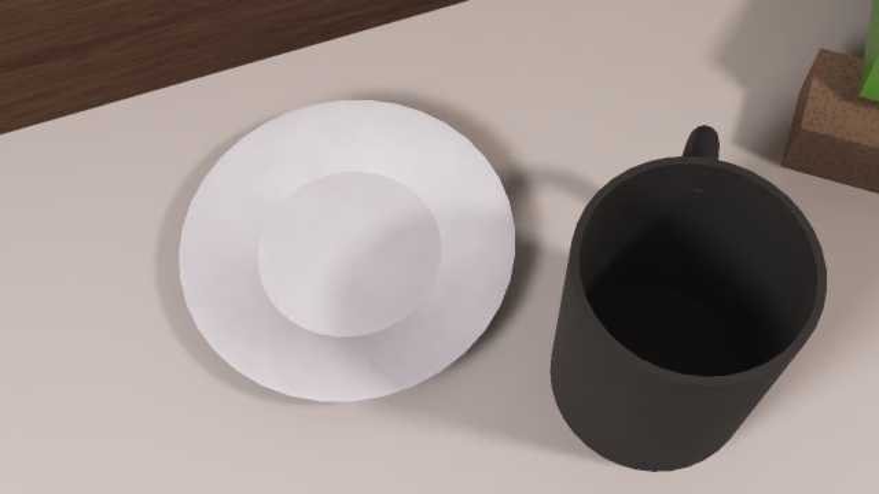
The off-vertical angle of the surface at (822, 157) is 0 deg.
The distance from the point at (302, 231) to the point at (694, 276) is 17 centimetres.
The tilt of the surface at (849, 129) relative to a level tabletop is 0 deg.
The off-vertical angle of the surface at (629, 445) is 0 deg.
